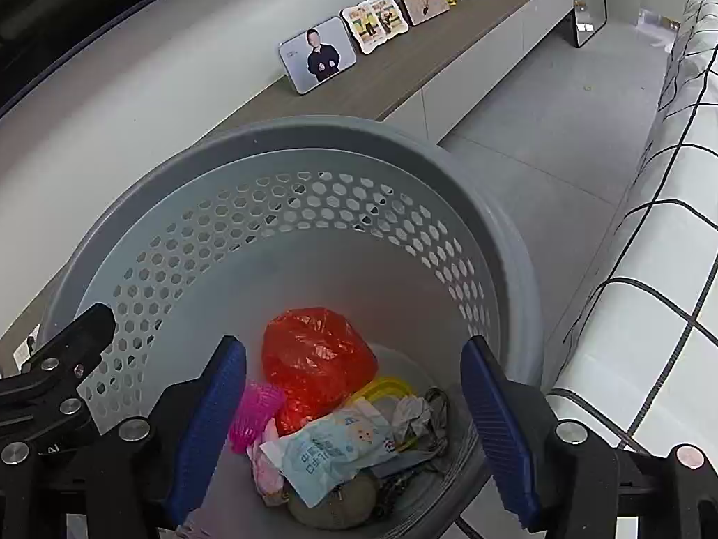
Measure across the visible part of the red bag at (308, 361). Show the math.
Real size ≈ 9.4 cm
Edge pixels: (268, 383), (359, 334)
Size in the image = √((359 - 268)² + (383 - 334)²) = 103 px
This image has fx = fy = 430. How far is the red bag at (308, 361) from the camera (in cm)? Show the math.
Depth = focal length × real size / size in the image = 430 × 9.4 / 103 = 39.2 cm
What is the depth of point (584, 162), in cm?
108.7
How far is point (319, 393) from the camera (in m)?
0.362
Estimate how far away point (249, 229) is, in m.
0.305
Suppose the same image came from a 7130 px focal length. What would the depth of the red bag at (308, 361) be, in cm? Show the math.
Depth = focal length × real size / size in the image = 7130 × 9.4 / 103 = 650.7 cm
